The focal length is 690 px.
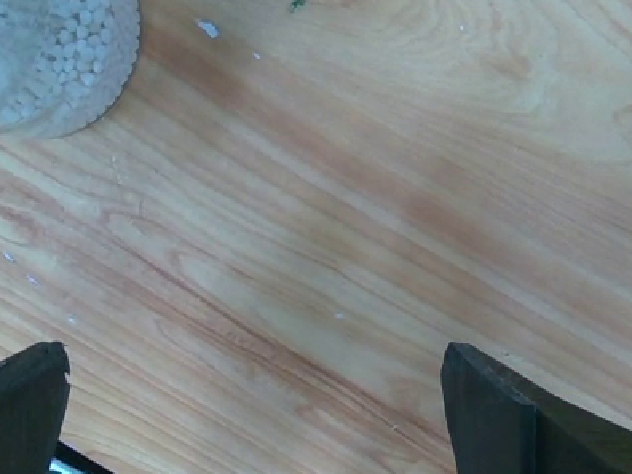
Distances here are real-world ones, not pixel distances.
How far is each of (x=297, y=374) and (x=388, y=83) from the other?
90mm

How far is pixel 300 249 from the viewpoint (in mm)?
204

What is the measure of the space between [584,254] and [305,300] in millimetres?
81

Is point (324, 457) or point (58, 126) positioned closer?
point (58, 126)

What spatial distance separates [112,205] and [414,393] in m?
0.108

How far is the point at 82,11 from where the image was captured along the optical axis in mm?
156

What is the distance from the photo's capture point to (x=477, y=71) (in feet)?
0.635

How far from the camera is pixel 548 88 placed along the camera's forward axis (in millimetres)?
193

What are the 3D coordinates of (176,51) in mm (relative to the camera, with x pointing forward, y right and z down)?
(197, -40, -53)

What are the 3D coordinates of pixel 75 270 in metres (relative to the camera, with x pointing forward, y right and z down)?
(0.208, -0.074, 0.010)

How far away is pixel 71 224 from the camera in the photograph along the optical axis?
0.676ft

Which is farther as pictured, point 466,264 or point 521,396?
point 466,264

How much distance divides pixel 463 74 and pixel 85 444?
0.535 ft

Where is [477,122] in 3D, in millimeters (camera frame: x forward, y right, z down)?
(196, 45, -32)

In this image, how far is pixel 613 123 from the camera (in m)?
0.194

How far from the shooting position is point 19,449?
0.393ft

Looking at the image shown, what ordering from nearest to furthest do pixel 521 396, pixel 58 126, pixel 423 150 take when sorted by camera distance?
1. pixel 521 396
2. pixel 58 126
3. pixel 423 150

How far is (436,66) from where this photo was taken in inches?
7.64

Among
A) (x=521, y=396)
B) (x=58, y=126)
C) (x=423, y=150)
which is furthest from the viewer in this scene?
(x=423, y=150)

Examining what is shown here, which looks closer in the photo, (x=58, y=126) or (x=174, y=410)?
(x=58, y=126)

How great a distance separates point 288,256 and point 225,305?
0.081 feet

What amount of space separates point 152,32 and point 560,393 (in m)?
0.159

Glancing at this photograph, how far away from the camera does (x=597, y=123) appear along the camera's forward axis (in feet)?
0.637
